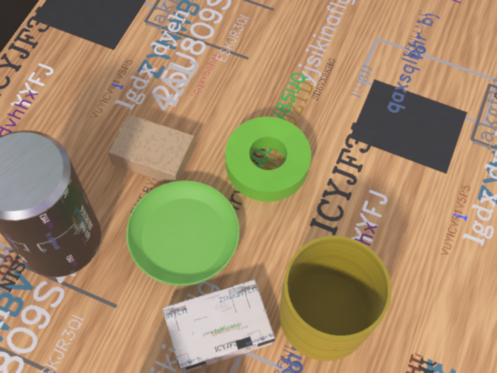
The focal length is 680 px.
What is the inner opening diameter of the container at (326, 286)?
2.7 inches
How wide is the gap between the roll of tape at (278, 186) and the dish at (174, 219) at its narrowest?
0.7 inches
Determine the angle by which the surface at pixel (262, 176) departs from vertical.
90°
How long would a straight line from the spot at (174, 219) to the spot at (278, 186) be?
3.5 inches
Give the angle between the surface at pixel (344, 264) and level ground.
89°
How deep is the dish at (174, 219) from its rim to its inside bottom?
0.4 inches
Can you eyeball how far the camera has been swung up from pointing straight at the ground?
26°
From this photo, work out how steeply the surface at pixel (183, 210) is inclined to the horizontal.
0°
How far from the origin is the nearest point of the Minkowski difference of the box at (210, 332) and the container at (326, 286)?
0.4 inches
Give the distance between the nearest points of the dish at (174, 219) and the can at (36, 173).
0.9 inches
